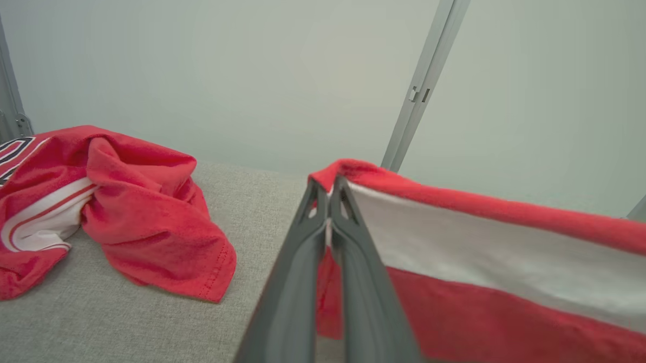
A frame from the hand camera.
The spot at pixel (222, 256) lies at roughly 20.4 centimetres from the camera.
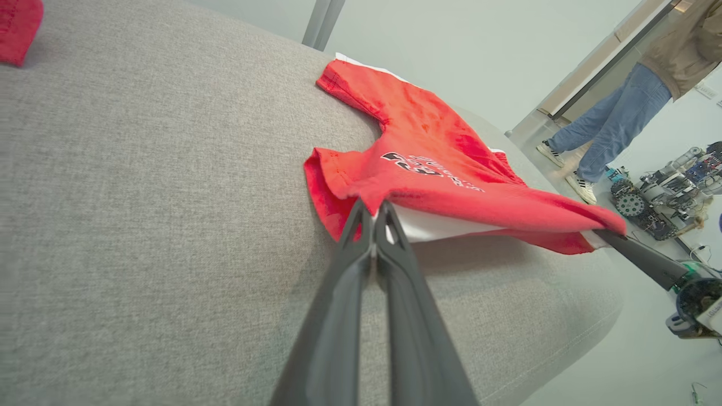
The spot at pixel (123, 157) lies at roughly 14.6 centimetres from the camera.
